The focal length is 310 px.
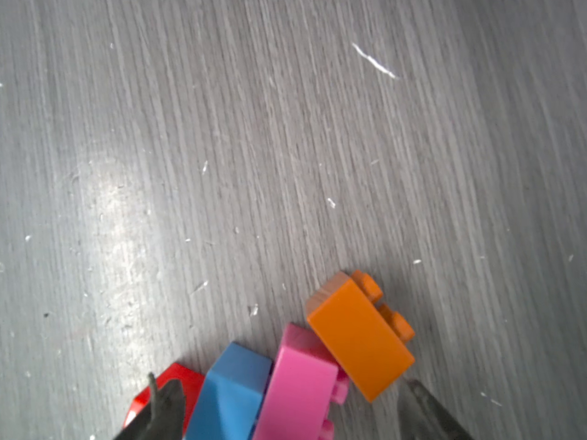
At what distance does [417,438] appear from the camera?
76 millimetres

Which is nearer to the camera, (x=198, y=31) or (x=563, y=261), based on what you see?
(x=563, y=261)

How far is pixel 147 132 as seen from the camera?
141 millimetres

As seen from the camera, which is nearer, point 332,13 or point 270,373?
point 270,373

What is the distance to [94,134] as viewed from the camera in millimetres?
143

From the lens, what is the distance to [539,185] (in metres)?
0.127

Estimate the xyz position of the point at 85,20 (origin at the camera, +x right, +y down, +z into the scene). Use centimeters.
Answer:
(-9.8, -8.8, 14.9)

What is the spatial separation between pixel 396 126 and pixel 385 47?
0.035 m

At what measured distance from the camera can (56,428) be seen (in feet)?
0.437

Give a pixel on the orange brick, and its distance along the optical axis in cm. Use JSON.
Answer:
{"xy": [359, 341], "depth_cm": 9.7}

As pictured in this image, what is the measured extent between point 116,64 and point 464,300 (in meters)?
0.183

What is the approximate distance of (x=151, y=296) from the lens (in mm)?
135

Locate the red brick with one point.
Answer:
[179,376]

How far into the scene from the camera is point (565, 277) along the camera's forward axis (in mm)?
123

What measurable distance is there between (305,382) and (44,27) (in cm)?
18.8

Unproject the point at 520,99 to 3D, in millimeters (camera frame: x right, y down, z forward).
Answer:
(99, -49, 131)

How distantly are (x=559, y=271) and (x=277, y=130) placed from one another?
13.1 cm

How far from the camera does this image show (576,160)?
127mm
